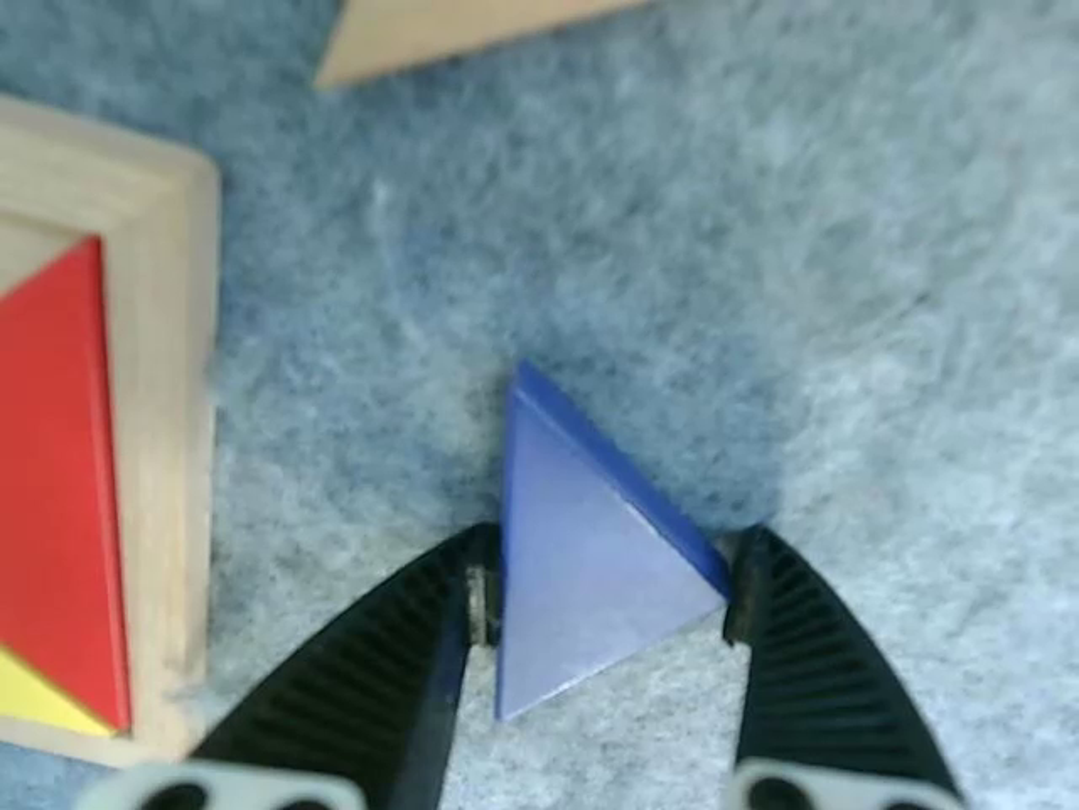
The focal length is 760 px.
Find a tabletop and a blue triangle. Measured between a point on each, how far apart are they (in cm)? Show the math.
Tabletop: pixel (845, 253), depth ≈ 8.9 cm
Blue triangle: pixel (589, 549), depth ≈ 10.6 cm
Gap across the image ≈ 4.8 cm
Depth gap = 10.6 − 8.9 = 1.7 cm
Distance = √(gap across the image² + depth gap²) = √(4.8² + 1.7²) = 5.1 cm
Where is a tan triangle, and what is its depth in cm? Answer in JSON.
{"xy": [439, 26], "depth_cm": 7.2}
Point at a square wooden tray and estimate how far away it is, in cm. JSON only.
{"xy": [161, 218], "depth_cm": 8.6}
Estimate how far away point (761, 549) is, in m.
0.11
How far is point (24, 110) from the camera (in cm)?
8.3
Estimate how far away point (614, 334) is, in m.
0.10
